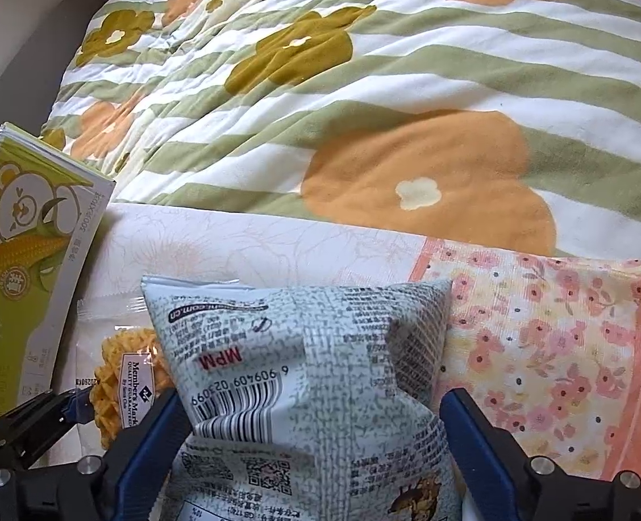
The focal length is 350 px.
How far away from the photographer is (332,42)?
496 millimetres

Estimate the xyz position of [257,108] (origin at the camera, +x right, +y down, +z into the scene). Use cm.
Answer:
(-9.8, -24.5, 51.4)

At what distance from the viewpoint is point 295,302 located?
0.304 ft

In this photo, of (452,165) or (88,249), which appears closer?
(88,249)

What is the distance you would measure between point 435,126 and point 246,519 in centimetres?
40.2

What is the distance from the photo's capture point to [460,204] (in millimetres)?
332

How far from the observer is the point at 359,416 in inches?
3.16

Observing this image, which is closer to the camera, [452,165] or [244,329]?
[244,329]

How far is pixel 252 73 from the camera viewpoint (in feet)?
1.84

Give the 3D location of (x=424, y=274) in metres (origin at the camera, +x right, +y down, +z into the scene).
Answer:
(0.045, 0.006, 0.148)

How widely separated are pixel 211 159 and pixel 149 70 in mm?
582

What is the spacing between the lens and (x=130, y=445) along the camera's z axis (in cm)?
6.9

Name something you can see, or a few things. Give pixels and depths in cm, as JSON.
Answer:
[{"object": "puffy grey-green snack bag", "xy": [307, 417], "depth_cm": 7.8}]

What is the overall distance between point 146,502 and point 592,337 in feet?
0.53

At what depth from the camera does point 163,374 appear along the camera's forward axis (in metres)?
0.15

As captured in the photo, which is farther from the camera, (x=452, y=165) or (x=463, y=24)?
(x=463, y=24)

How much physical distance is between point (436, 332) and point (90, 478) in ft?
0.38

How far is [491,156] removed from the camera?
1.090 ft
